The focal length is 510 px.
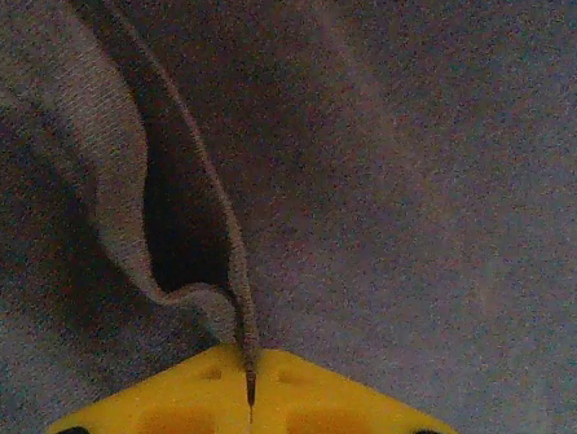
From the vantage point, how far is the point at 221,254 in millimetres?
109

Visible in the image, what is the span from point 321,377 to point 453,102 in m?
0.07

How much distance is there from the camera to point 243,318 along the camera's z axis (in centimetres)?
9.1

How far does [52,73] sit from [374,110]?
0.07 m

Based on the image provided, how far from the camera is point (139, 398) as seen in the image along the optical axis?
72 millimetres

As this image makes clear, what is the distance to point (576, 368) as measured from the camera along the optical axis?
0.17 m

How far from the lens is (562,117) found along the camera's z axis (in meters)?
0.14

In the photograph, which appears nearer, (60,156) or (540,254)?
(60,156)

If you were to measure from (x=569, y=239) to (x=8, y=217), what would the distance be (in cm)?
14.4

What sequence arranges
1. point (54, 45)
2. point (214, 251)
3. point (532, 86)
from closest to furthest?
point (54, 45)
point (214, 251)
point (532, 86)

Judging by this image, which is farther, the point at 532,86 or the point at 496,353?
the point at 496,353

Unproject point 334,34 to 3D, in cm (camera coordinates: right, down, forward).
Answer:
(1.0, -3.8, 10.7)

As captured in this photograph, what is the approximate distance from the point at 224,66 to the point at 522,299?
10.8cm

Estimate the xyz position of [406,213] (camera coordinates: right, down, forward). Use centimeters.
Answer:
(2.9, -0.1, 12.8)

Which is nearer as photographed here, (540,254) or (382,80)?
(382,80)

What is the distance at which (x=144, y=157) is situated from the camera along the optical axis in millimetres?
94

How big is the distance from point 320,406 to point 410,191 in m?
0.07

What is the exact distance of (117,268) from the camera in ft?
0.34

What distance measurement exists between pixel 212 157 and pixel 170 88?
17 millimetres

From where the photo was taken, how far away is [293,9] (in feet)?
0.33

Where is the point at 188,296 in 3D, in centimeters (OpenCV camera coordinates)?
(-2.0, 1.5, 10.0)

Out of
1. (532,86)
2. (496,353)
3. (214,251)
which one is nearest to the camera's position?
(214,251)

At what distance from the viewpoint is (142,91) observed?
9.4 centimetres
